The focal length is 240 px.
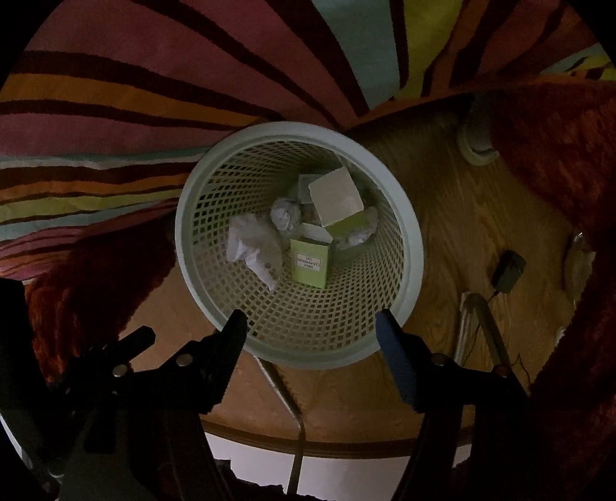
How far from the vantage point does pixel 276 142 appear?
18.4 centimetres

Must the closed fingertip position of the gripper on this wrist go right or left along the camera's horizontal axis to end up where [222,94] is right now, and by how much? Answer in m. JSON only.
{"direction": "left", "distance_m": 0.052}

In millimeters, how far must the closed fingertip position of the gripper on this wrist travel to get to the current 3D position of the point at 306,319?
181

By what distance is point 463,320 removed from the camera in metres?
0.388

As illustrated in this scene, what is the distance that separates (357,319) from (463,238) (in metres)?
0.260

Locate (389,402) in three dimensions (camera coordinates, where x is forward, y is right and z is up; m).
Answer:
(0.525, 0.211, -0.409)

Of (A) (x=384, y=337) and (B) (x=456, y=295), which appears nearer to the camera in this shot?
(A) (x=384, y=337)

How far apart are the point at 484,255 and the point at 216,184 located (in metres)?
0.446

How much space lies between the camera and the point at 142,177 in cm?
15.4

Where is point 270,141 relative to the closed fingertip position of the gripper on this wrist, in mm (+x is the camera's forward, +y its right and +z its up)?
(49, -36, 128)

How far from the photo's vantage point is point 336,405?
579 mm

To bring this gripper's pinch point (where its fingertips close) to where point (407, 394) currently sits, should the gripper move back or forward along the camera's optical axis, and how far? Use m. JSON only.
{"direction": "back", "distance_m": 0.060}

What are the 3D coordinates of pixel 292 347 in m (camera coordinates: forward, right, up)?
(0.261, -0.023, -0.112)

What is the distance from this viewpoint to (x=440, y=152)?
1.065 feet

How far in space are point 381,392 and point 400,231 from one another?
0.522m

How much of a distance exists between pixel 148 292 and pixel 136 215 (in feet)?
0.463

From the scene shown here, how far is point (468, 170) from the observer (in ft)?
1.048

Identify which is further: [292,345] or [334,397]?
[334,397]

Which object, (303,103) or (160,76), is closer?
(160,76)

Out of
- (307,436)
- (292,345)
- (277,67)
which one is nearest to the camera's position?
(277,67)

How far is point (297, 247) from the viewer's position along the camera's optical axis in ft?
1.064

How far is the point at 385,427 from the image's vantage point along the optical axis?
569 millimetres

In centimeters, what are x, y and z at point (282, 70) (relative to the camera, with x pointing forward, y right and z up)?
(10.1, -1.6, 9.9)

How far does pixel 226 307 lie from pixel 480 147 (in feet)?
1.412

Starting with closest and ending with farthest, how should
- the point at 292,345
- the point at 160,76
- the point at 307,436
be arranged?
the point at 160,76
the point at 292,345
the point at 307,436

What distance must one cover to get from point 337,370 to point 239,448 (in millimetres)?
716

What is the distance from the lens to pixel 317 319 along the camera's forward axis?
297 mm
